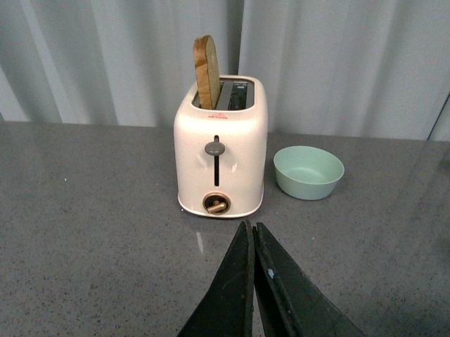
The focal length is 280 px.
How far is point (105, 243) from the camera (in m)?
0.390
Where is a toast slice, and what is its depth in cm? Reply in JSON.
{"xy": [205, 56], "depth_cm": 37.1}
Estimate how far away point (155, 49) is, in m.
0.608
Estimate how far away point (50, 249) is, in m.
0.380
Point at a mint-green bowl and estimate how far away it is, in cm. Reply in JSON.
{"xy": [308, 172], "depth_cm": 54.1}
